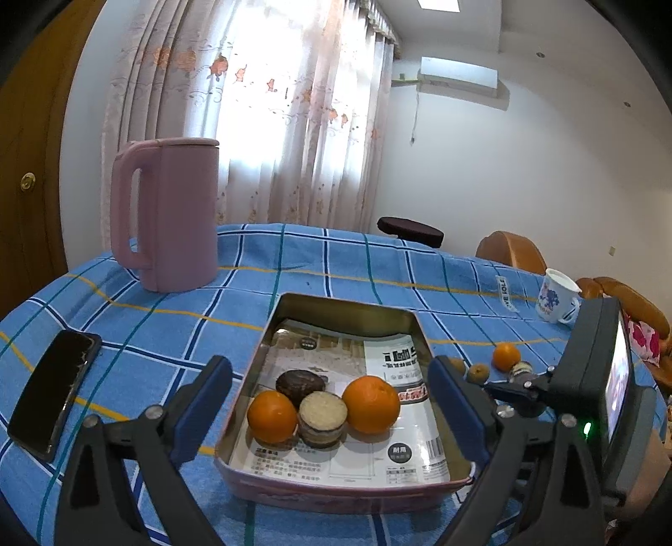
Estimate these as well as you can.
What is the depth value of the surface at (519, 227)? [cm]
roughly 199.6cm
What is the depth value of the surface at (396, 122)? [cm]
roughly 222.1cm
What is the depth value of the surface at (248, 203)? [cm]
roughly 119.6cm
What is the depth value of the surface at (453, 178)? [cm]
roughly 218.3cm
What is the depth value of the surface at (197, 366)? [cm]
roughly 20.7cm
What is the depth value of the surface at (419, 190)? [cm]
roughly 238.7cm
